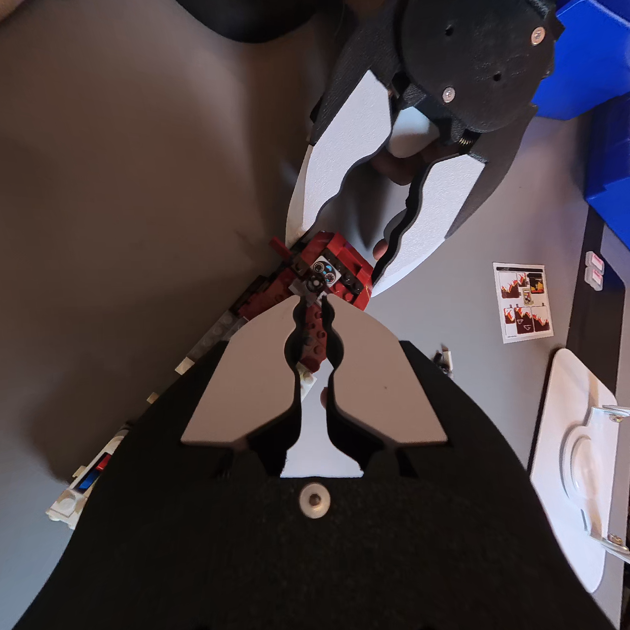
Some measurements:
[INFO] pixel (79, 316) distance to camera (inches): 5
[INFO] pixel (607, 207) distance to camera (inches): 15
[INFO] pixel (57, 261) distance to camera (inches): 5
[INFO] pixel (527, 225) distance to camera (inches): 12
[INFO] pixel (23, 494) distance to camera (inches): 4
[INFO] pixel (433, 49) distance to camera (inches): 5
